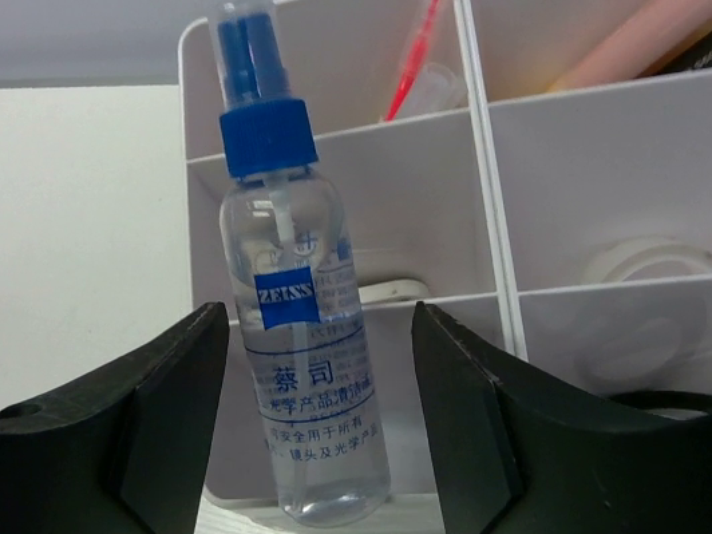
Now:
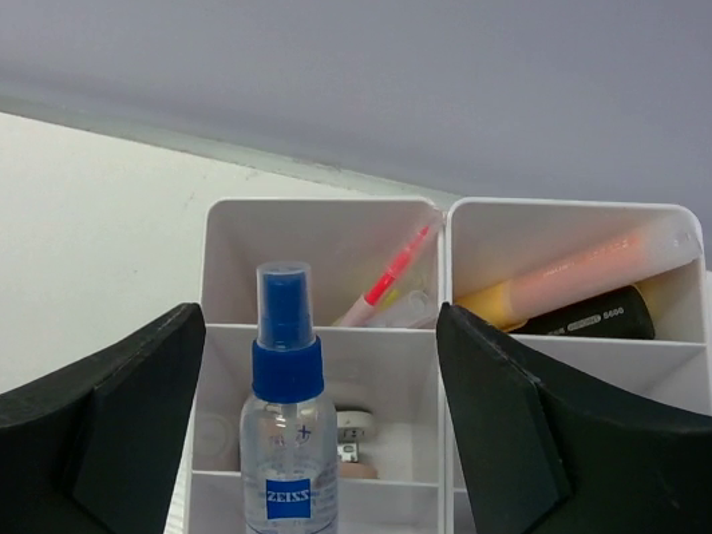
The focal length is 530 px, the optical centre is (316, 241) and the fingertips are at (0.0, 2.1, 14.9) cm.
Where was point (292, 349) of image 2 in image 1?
[262, 101]
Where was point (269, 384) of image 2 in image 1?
[241, 153]
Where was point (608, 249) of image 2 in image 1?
out of view
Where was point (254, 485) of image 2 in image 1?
[246, 301]
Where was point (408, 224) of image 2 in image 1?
out of view
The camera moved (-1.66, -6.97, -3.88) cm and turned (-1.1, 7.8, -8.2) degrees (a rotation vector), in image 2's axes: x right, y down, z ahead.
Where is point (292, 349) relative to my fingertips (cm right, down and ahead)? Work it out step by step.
Match in image 1: (262, 101)
Lens distortion: small
Without the rotation = (262, 101) rotated by (1.1, -7.8, 8.2) degrees = (209, 75)
Disparity in y = 75 - 349 = -274 px
Pixels from centre = 75 - 241 = -166 px
Depth = (focal length × move down - pixels from centre × move ahead) / disparity = (530 × (-6.97) - (-166) × (-3.88)) / (-274) = (-3694.1 - 644.08) / (-274) = -4338.18 / (-274) = 15.8 cm
Right of the camera = (x - centre x) × depth / focal length = (292 - 316) × 15.8 / 530 = -0.7 cm
Down from the camera = (y - centre y) × depth / focal length = (349 - 241) × 15.8 / 530 = 3.2 cm
From the fingertips = (right, down, depth) - fingertips = (-0.7, 3.2, 15.8) - (0.0, 2.1, 14.9) = (-0.7, 1.1, 0.9) cm
Would the fingertips close on that exact spot? maybe
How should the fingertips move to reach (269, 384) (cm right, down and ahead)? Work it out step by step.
Match in image 1: (241, 153)
Lens distortion: small
Without the rotation = (241, 153) rotated by (1.1, -7.8, 8.2) degrees = (180, 125)
Disparity in y = 125 - 384 = -259 px
Pixels from centre = 125 - 241 = -116 px
Depth = (focal length × move down - pixels from centre × move ahead) / disparity = (530 × (-6.97) - (-116) × (-3.88)) / (-259) = (-3694.1 - 450.08) / (-259) = -4144.18 / (-259) = 16.0 cm
Right of the camera = (x - centre x) × depth / focal length = (269 - 316) × 16.0 / 530 = -1.4 cm
Down from the camera = (y - centre y) × depth / focal length = (384 - 241) × 16.0 / 530 = 4.3 cm
From the fingertips = (right, down, depth) - fingertips = (-1.4, 4.3, 16.0) - (0.0, 2.1, 14.9) = (-1.4, 2.2, 1.1) cm
Would the fingertips close on that exact spot? no
